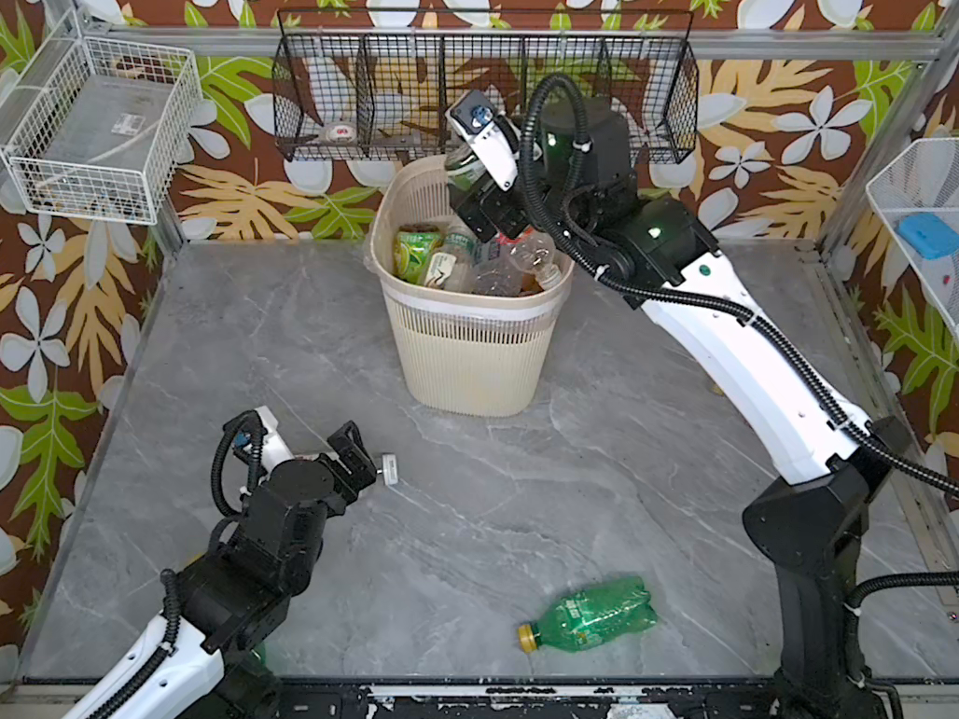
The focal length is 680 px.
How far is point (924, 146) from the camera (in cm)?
101.5
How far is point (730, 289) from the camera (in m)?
0.527
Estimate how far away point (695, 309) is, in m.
0.514
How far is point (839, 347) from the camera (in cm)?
111.0
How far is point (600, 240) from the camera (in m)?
0.542
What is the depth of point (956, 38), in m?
0.921
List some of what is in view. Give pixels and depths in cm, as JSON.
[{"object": "blue object in basket", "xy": [926, 233], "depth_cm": 87.4}, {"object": "white wire basket", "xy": [97, 126], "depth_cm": 87.0}]
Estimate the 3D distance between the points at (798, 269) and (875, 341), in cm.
17.3
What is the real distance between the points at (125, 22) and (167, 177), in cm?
25.9
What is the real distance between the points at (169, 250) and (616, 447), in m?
0.856
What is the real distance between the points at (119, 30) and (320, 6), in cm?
28.8
